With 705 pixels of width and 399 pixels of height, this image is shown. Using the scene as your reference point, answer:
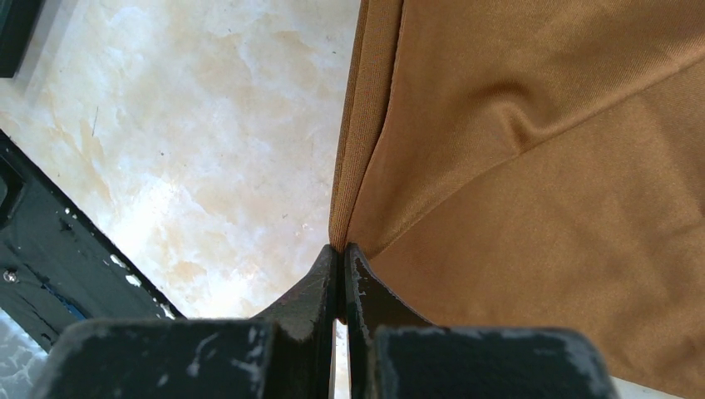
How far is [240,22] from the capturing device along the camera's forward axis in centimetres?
18.0

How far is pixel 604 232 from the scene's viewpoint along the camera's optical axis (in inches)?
6.65

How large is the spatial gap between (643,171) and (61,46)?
0.314 meters

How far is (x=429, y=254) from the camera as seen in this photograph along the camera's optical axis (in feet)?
0.603

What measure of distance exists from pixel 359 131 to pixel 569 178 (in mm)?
100

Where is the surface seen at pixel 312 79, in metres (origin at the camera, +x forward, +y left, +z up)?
(0.179, 0.020, 0.061)

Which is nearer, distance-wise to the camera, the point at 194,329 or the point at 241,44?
the point at 194,329

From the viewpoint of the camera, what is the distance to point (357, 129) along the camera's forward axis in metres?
0.155

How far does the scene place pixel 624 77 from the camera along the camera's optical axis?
146mm

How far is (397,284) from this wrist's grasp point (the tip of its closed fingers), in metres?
0.054

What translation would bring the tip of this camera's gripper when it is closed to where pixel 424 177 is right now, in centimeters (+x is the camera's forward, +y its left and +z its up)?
(1.7, -3.7, 3.2)

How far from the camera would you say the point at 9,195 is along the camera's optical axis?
0.241m

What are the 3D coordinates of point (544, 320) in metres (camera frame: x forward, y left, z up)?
(0.184, -0.099, -0.061)

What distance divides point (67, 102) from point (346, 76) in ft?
0.582

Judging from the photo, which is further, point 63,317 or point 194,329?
point 63,317

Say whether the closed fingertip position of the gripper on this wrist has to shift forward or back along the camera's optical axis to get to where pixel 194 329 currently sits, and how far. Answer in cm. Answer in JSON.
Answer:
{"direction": "back", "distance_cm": 11.6}

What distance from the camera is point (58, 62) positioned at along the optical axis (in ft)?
0.696

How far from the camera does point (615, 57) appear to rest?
0.146m

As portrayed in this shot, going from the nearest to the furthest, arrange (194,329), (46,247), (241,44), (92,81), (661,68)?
(194,329), (661,68), (241,44), (92,81), (46,247)

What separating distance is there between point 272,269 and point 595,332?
17.7 centimetres

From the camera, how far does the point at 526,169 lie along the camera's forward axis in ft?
0.546

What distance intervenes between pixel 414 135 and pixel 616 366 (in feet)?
0.514

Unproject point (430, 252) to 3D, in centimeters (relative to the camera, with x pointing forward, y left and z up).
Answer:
(18.3, -3.9, -2.6)

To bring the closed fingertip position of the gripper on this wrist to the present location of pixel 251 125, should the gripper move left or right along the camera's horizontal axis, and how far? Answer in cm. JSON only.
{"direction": "left", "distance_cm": 5.1}

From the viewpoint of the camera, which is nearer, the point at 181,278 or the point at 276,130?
the point at 276,130

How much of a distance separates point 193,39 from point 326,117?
0.083m

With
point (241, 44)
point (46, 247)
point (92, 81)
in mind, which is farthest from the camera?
point (46, 247)
